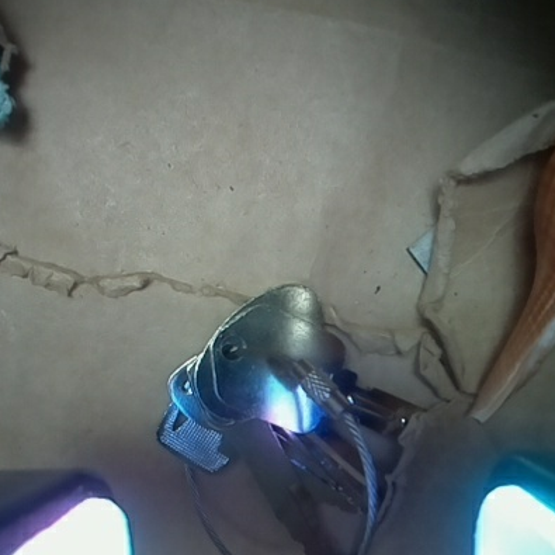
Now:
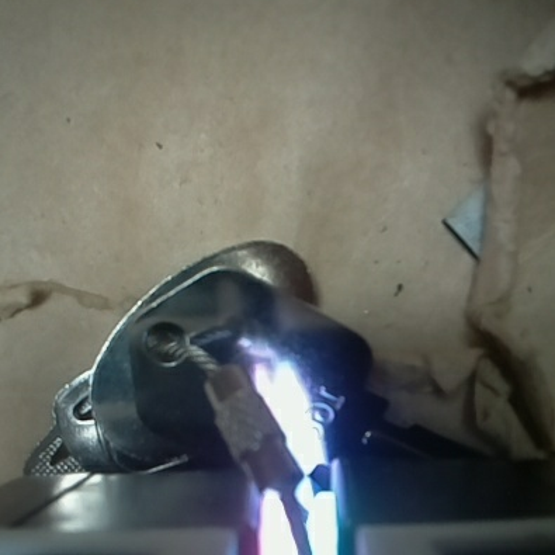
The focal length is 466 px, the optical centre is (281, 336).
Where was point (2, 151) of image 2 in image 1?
[122, 182]
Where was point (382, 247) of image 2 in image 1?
[369, 264]
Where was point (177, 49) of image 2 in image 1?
[246, 125]
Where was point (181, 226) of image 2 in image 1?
[244, 243]
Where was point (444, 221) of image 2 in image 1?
[408, 249]
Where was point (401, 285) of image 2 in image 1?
[379, 287]
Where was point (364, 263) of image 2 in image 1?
[357, 272]
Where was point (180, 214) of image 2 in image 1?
[243, 234]
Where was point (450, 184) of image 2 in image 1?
[412, 227]
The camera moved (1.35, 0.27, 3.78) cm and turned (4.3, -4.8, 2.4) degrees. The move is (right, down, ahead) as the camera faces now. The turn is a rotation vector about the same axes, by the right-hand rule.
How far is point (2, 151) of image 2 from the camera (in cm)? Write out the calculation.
Same point in image 1: (122, 182)
Lens distortion: too large to triangulate
Estimated depth ≈ 6.4 cm
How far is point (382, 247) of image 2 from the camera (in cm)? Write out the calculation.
Same point in image 1: (369, 264)
Lens distortion: small
With the camera's turn undone = (369, 264) rotated by (-4.3, 4.8, -2.4) degrees = (407, 294)
Shift in y = 294 - 247 = 47 px
Pixels from centre = 294 - 336 = -42 px
Depth = (focal length * move down - pixels from centre * move ahead) / shift = (466 * 0.27 - (-42) * 3.78) / 47 = (125.82 - (-158.76)) / 47 = 284.58 / 47 = 6.1 cm
